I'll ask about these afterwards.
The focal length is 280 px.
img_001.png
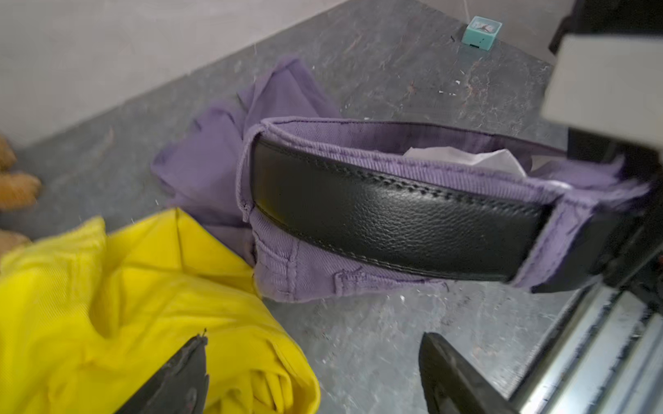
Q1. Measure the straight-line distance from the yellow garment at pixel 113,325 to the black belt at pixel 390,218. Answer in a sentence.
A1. From the yellow garment at pixel 113,325 to the black belt at pixel 390,218 it is 29.7 centimetres.

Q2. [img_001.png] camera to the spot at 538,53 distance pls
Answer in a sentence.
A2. Looking through the camera, the spot at 538,53 is about 61.7 centimetres away.

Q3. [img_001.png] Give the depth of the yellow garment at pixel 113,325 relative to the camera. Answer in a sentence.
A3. Measured from the camera, the yellow garment at pixel 113,325 is 25.7 centimetres away.

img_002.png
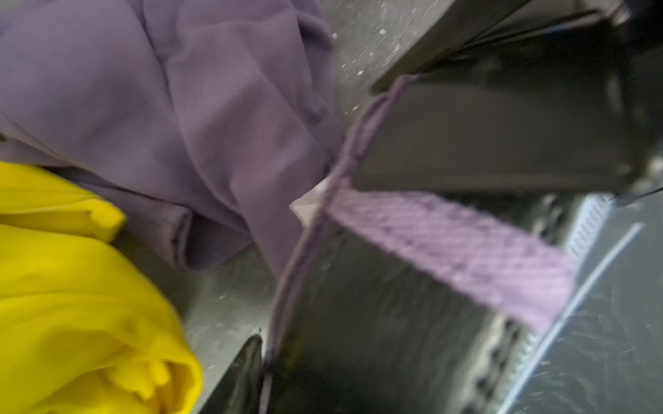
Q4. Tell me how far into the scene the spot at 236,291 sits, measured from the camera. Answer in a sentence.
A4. The spot at 236,291 appears at a camera distance of 23.9 centimetres.

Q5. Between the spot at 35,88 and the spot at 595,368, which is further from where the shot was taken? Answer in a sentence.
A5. Between the spot at 35,88 and the spot at 595,368, the one that lies farther from the camera is the spot at 595,368.

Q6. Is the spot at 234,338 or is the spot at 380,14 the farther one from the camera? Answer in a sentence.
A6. Between the spot at 234,338 and the spot at 380,14, the object deeper in the scene is the spot at 380,14.

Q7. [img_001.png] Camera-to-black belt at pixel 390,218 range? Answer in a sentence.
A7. The black belt at pixel 390,218 is at a depth of 10.7 centimetres.

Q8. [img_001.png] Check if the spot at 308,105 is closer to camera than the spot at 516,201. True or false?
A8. False.

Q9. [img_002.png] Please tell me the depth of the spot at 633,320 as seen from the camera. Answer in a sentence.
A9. The scene depth at the spot at 633,320 is 35.4 centimetres.

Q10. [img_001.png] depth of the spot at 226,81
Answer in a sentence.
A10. Relative to the camera, the spot at 226,81 sits at a depth of 53.4 centimetres.

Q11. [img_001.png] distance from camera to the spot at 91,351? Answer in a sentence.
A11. Measured from the camera, the spot at 91,351 is 24.1 centimetres away.

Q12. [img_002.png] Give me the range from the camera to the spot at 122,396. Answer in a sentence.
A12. The z-distance from the camera to the spot at 122,396 is 16.0 centimetres.

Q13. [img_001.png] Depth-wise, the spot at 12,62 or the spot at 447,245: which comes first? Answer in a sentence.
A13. From the camera's viewpoint, the closer of the spot at 12,62 and the spot at 447,245 is the spot at 447,245.

